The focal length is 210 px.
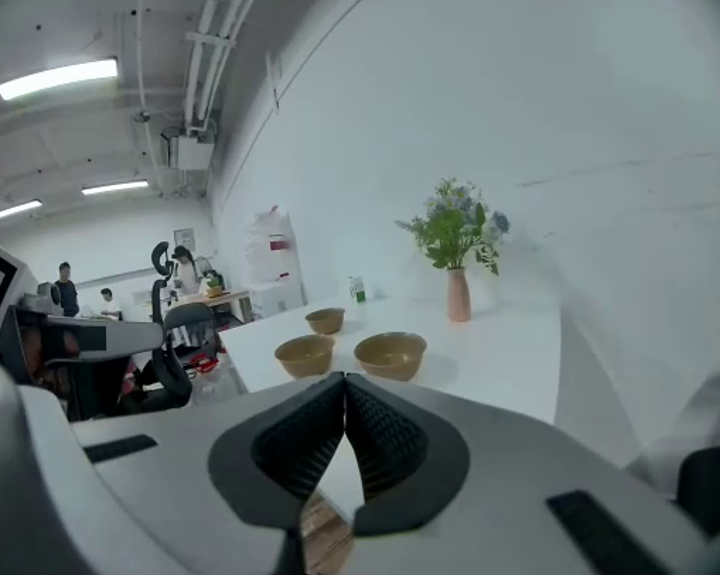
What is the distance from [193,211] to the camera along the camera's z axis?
4161 mm

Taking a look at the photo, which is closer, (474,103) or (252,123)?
(474,103)

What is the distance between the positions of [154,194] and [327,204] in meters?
5.41

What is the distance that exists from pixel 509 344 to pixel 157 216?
20.223 feet

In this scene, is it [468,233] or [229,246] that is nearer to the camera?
[468,233]

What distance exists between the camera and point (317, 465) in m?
0.08

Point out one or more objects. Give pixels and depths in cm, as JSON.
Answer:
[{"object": "bowls", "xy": [392, 356], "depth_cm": 38.1}]

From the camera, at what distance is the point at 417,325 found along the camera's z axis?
0.53 meters

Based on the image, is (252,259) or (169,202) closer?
(252,259)

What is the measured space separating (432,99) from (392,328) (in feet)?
2.31

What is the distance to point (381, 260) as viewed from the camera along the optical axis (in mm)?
849

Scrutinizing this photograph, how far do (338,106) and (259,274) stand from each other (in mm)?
1077

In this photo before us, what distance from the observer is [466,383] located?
28.6cm

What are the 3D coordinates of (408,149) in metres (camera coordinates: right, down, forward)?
(0.167, -0.464, 0.633)

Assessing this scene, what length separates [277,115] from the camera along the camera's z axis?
1201mm

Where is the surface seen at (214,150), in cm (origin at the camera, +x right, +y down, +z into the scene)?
(-251.0, -236.3, 281.0)

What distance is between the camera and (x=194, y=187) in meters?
3.93

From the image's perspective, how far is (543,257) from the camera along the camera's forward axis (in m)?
0.44
